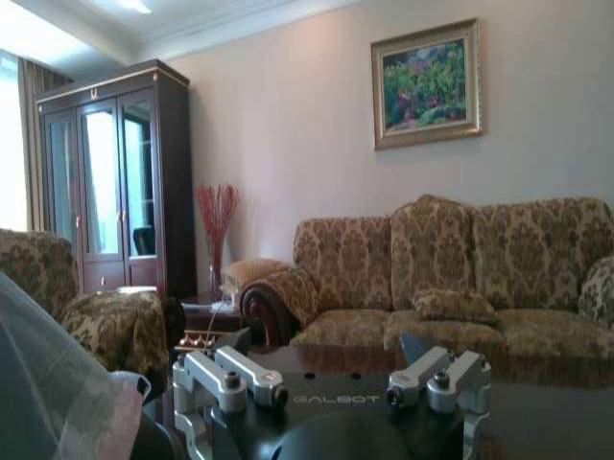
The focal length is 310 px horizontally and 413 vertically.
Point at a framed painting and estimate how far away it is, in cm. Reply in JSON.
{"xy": [427, 81], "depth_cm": 241.9}
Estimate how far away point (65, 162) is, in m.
3.143
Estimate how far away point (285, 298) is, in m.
1.877
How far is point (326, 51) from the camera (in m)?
2.671
